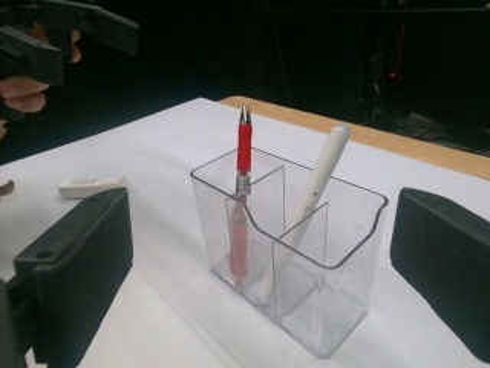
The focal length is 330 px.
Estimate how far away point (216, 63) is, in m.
1.46
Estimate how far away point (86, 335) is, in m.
0.07
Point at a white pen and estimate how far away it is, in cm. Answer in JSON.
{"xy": [340, 134], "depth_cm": 21.0}
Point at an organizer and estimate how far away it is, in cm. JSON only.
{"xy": [303, 279], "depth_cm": 19.6}
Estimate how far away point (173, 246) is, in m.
0.34
